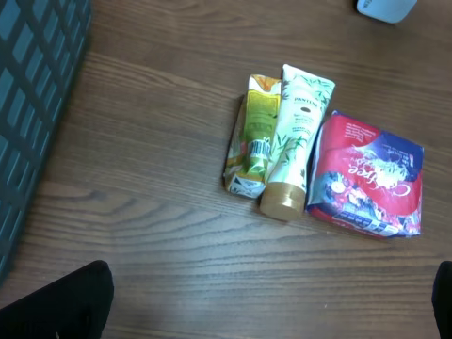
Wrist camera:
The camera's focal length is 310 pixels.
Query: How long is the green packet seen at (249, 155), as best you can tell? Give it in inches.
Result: around 5.4 inches
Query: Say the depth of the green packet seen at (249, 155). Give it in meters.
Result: around 0.313 meters
